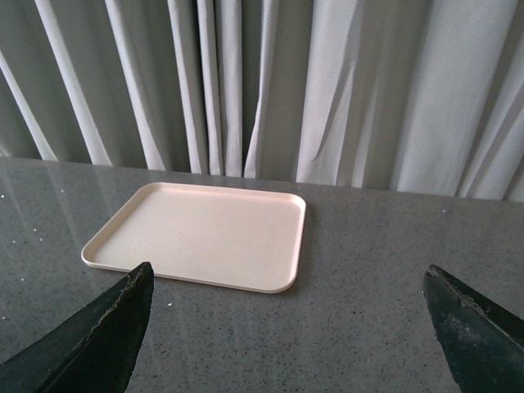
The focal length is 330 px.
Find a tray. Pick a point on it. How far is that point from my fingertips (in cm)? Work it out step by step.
Where the fingertips would meet: pixel (287, 273), depth ≈ 10.0 cm
Tray: pixel (233, 237), depth ≈ 49.9 cm
Ahead = object depth − fingertip depth = 49.9 − 10.0 = 39.9 cm
Right of the fingertips ≈ -5.1 cm
Down from the fingertips ≈ 3.5 cm
Straight-line distance = √(ahead² + right² + down²) = √(39.9² + (-5.1)² + 3.5²) = 40.4 cm
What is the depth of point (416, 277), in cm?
42.7
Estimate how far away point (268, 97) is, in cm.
55.2
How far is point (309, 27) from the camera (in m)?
0.50
